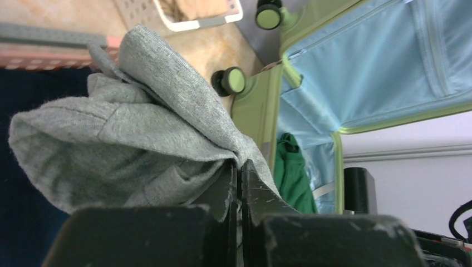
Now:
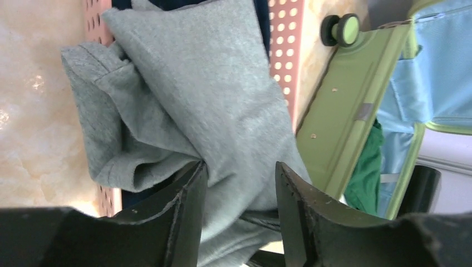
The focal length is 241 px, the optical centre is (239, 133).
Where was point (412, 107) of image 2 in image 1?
[321, 122]
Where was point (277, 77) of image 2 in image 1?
hidden
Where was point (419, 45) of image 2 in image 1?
[301, 74]
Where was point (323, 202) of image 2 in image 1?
on the gripper
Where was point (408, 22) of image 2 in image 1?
[281, 62]
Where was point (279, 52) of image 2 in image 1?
hidden
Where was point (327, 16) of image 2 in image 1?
[213, 73]
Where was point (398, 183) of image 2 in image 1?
[336, 190]
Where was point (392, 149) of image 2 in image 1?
[322, 161]
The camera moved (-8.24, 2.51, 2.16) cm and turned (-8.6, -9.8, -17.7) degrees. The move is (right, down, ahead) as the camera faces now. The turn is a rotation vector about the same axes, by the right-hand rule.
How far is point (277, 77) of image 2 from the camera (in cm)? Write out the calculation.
Same point in image 1: hidden, so can't triangulate
Depth by eye ≈ 30.9 cm
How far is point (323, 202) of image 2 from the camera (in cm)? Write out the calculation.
Same point in image 1: it moves with the camera, so can't triangulate
Depth by eye ≈ 8.2 cm
